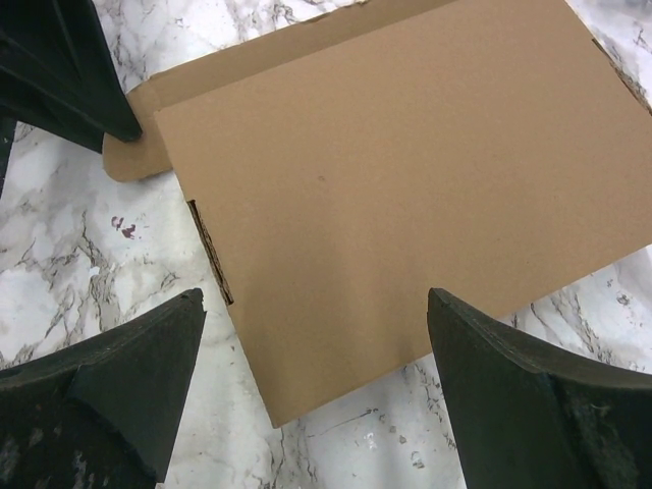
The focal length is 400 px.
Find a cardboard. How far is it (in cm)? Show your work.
Position in the image: (458, 147)
Edges: (210, 256), (606, 60)
Apparent size = sqrt((606 - 210)**2 + (256 - 60)**2) = 442 px
True size ~ 25.1 cm
Distance = focal length * true size / apparent size = 400 * 25.1 / 442 = 22.7 cm
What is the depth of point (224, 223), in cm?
20.4
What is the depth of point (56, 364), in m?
0.081
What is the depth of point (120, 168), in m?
0.258
